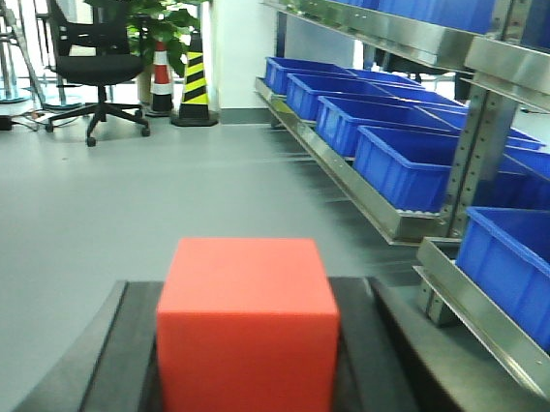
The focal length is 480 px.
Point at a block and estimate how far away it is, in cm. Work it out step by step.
Location: (247, 314)
Edge pixels: (157, 333), (338, 333)
Apparent size = 338 - 157 = 181 px
Actual size: about 3.2 cm
Depth = focal length * actual size / apparent size = 480 * 3.2 / 181 = 8.5 cm
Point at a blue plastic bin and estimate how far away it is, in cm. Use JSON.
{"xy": [504, 254], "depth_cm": 108.8}
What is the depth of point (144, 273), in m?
1.759
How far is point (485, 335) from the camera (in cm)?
110.4
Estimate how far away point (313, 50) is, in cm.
321.5
